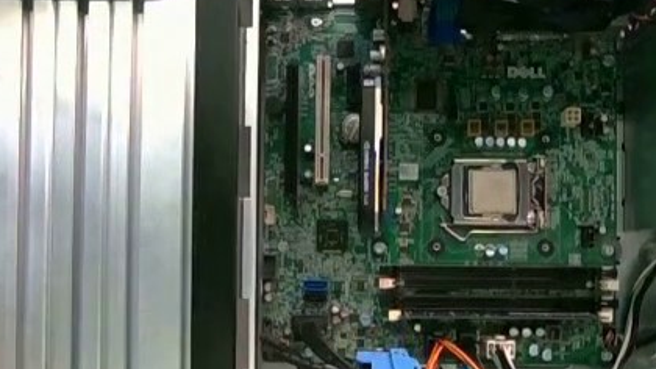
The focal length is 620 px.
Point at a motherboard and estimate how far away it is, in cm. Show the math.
Location: (442, 200)
Endpoints: (434, 337), (443, 40)
Size in pixels = sqrt((443 - 434)**2 + (337 - 40)**2) = 297 px
True size ~ 20.4 cm
Distance from the camera = focal length * true size / size in pixels = 620 * 20.4 / 297 = 42.6 cm
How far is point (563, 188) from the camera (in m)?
0.43
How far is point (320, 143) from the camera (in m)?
0.41
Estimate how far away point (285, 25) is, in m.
0.43
